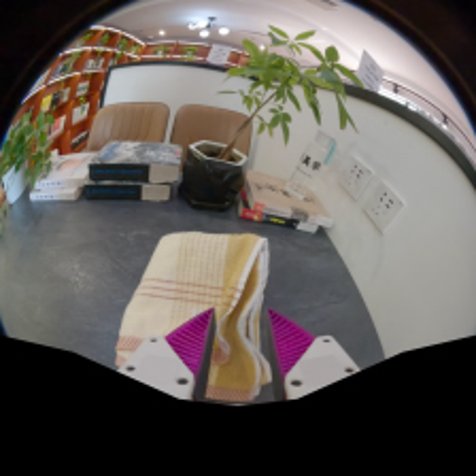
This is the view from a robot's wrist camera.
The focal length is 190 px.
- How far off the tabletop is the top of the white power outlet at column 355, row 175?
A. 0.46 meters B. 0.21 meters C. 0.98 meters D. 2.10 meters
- B
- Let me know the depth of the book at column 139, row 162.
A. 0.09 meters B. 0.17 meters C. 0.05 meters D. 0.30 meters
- D
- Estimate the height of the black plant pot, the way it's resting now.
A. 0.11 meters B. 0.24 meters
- A
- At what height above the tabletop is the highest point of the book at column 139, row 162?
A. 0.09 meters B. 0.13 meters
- A
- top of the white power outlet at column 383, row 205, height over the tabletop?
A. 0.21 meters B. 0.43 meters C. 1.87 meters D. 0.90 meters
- A
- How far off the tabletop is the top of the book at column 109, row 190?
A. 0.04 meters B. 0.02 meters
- A
